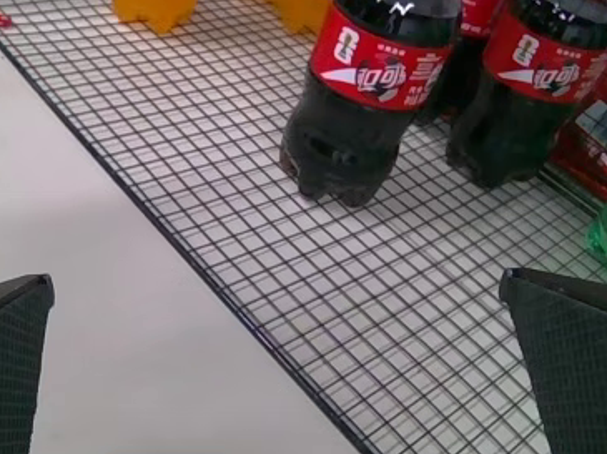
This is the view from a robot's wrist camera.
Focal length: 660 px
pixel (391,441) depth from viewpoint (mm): 257
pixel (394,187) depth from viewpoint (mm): 397
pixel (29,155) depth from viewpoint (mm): 309
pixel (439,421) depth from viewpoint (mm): 273
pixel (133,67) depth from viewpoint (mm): 399
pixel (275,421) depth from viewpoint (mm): 245
